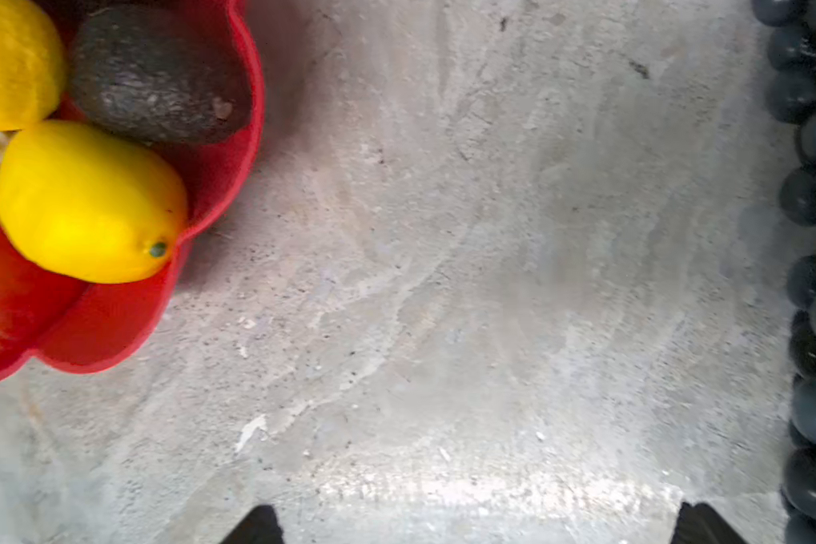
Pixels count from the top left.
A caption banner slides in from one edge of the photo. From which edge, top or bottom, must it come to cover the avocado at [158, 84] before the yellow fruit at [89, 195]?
Top.
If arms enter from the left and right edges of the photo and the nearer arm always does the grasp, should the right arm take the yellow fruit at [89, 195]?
No.
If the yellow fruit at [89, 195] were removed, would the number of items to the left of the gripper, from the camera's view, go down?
Yes.
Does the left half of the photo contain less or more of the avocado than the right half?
More.
